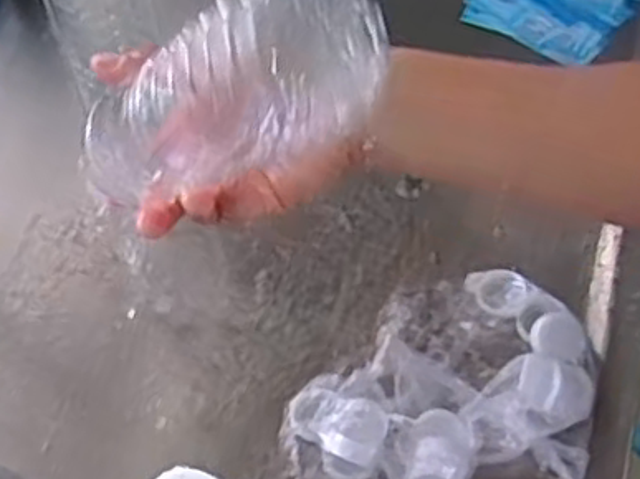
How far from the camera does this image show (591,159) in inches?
17.19

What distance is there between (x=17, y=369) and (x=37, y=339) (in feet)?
0.074

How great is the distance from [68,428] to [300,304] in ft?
0.529

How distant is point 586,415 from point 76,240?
348mm

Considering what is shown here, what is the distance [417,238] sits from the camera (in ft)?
2.114

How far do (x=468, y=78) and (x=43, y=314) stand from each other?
1.061 ft

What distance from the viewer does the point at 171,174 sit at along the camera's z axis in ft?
1.554

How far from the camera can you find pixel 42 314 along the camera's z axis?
613 millimetres

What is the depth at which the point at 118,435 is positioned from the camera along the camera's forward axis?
0.561m

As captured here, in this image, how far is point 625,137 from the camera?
0.434 metres

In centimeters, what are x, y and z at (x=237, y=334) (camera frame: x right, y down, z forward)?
(-5.2, 6.1, 60.2)

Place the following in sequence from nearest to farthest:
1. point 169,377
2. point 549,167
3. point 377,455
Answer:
point 549,167 < point 377,455 < point 169,377

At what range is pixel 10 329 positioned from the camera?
1.999 feet

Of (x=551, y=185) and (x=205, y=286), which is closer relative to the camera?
(x=551, y=185)

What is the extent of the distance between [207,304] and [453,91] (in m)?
0.243

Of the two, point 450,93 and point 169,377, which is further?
point 169,377

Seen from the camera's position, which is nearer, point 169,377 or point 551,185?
point 551,185

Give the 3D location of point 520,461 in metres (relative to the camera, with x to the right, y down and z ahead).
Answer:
(0.116, 0.129, 0.547)

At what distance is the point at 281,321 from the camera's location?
0.607m

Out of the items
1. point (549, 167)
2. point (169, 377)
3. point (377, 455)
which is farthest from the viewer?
point (169, 377)

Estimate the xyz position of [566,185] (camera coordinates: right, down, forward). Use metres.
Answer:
(0.115, -0.025, 0.442)

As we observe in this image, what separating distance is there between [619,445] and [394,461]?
134mm

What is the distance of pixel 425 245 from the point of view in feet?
2.096
